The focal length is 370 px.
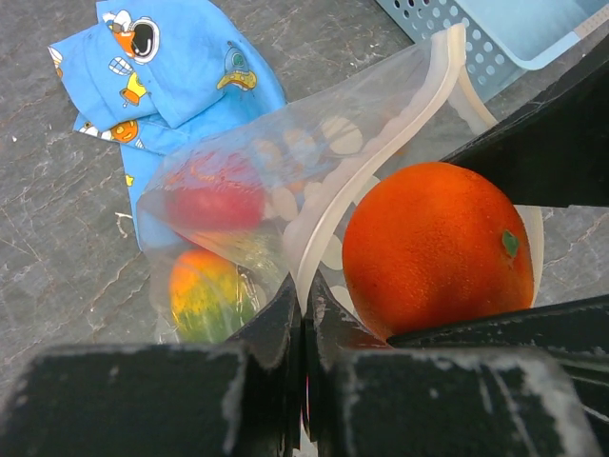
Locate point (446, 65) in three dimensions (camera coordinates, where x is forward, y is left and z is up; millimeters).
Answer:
(129, -48, 57)

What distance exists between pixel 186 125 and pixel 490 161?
0.287 meters

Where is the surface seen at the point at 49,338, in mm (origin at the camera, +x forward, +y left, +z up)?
(311, 220, -94)

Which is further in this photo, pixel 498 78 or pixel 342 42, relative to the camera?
pixel 342 42

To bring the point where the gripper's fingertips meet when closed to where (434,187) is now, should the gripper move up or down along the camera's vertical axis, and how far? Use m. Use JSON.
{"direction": "up", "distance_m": 0.033}

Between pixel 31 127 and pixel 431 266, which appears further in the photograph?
pixel 31 127

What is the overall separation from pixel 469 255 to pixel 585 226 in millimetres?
339

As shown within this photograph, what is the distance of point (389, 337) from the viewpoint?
12.4 centimetres

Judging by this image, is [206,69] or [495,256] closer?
[495,256]

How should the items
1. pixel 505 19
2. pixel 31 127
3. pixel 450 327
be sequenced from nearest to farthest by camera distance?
pixel 450 327 < pixel 31 127 < pixel 505 19

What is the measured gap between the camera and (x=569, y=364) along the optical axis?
7.8 cm

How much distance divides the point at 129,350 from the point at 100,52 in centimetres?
39.0

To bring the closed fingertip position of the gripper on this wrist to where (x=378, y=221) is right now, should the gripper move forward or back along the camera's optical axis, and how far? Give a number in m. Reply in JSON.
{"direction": "back", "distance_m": 0.022}

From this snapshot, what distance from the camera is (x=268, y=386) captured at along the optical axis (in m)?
0.044

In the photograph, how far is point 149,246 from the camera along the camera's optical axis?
0.321 meters

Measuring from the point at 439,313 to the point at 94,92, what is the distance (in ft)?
1.160

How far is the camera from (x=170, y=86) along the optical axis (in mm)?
331

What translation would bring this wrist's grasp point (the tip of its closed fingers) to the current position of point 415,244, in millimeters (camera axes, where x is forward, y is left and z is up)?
(-32, -35, 14)

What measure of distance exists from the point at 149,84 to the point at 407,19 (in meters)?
0.262

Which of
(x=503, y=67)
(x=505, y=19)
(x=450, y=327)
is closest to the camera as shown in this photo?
(x=450, y=327)

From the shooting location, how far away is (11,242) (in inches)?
12.78

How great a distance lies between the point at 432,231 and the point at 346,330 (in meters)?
0.048

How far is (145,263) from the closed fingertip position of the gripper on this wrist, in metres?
0.231

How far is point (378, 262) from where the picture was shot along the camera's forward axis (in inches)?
4.80

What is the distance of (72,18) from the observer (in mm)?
372

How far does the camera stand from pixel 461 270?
0.369 feet

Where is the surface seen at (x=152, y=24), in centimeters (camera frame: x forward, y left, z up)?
(32.9, 14.1, 18.2)
